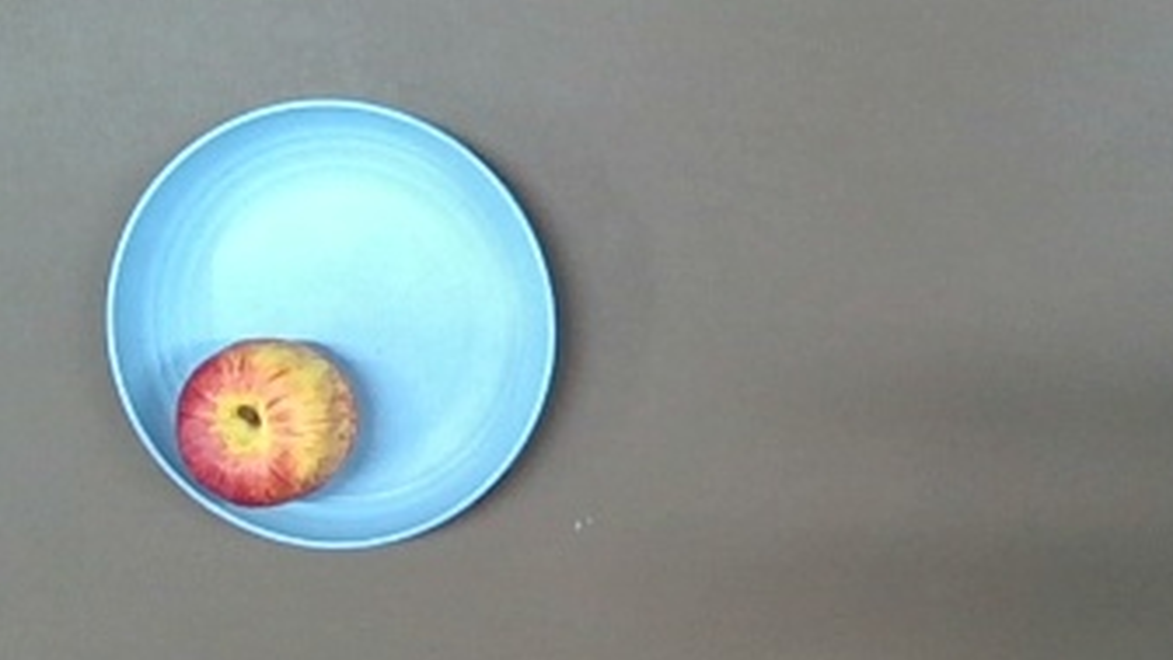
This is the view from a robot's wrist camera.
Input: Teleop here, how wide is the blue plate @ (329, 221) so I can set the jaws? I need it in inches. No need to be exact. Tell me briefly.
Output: Approximately 8 inches.
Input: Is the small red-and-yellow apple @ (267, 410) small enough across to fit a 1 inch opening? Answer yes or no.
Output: no
